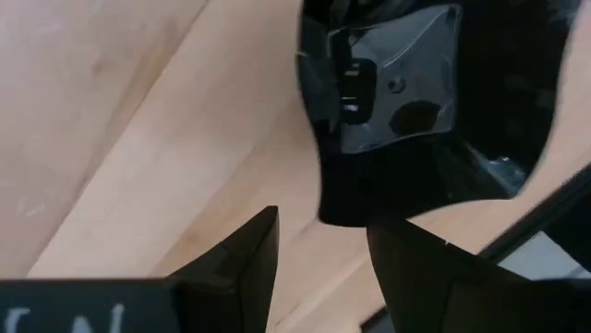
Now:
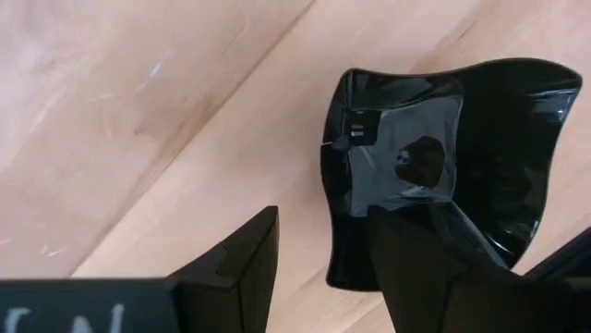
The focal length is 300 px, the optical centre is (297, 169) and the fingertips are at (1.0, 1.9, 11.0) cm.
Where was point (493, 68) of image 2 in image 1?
out of view
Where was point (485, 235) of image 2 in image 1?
[491, 158]
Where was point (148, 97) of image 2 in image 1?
[103, 24]
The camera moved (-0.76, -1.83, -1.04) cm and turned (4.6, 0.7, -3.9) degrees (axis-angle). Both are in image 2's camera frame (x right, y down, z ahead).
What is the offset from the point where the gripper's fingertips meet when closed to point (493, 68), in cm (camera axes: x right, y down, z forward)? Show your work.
Same point in image 1: out of view, so can't triangulate
Depth: about 9.4 cm
Right of the camera = (x - centre x) * depth / focal length = (493 - 297) * 9.4 / 300 = 6.1 cm
Down from the camera = (y - centre y) * depth / focal length = (68 - 169) * 9.4 / 300 = -3.2 cm
Offset = (right, down, depth) - fingertips = (6.1, -3.2, 9.4) - (1.0, 1.9, 11.0) = (5.1, -5.1, -1.6) cm
Between the fingers? no
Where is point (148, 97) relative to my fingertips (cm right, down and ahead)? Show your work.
Same point in image 1: (103, 24)
Lens distortion: small
Corrected for the turn = (103, 24) rotated by (-4.6, -0.7, 3.9) degrees = (114, 39)
Shift in y = 39 - 97 = -58 px
Pixels from centre = 39 - 169 = -130 px
Depth = (focal length * move down - pixels from centre * move ahead) / shift = (300 * (-1.83) - (-130) * (-1.04)) / (-58) = (-549 - 135.2) / (-58) = -684.2 / (-58) = 11.8 cm
Right of the camera = (x - centre x) * depth / focal length = (148 - 297) * 11.8 / 300 = -5.9 cm
Down from the camera = (y - centre y) * depth / focal length = (97 - 169) * 11.8 / 300 = -2.8 cm
Offset = (right, down, depth) - fingertips = (-5.9, -2.8, 11.8) - (1.0, 1.9, 11.0) = (-6.9, -4.7, 0.8) cm
Between the fingers? no
